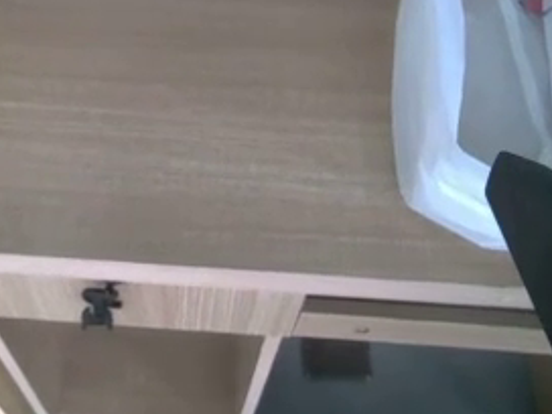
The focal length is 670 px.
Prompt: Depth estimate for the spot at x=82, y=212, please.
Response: 43.4 cm

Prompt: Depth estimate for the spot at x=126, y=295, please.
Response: 48.3 cm

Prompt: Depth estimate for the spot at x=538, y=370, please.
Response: 116.9 cm

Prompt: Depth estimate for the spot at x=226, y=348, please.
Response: 100.1 cm

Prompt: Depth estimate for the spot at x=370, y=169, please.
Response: 49.3 cm

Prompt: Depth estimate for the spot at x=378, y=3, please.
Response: 59.4 cm

